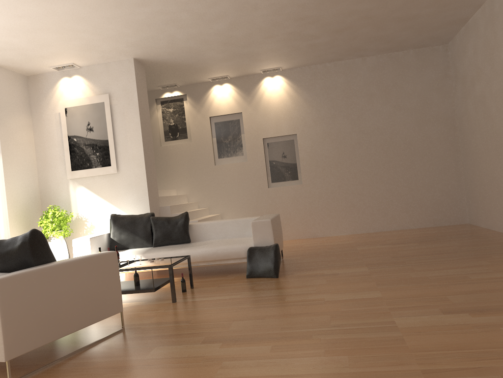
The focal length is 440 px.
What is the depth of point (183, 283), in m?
5.421
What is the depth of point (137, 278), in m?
5.299
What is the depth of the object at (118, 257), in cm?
541.0
